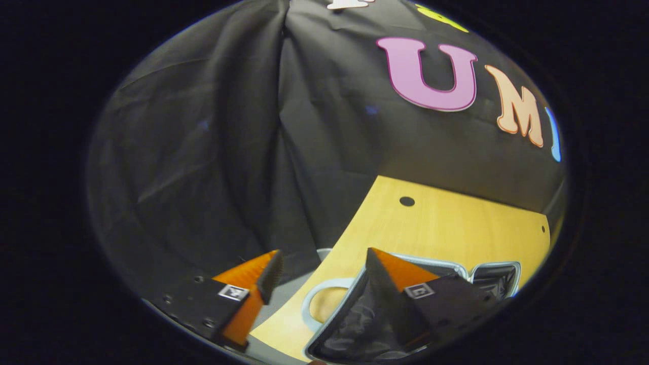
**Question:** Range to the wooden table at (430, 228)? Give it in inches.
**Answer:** Its depth is about 15.1 in.

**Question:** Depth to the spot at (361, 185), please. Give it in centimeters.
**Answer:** That's 70.7 cm.

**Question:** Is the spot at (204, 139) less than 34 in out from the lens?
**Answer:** Yes.

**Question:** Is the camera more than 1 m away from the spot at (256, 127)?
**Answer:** No.

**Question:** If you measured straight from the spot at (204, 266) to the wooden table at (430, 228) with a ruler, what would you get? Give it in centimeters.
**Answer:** Around 87.3 cm.

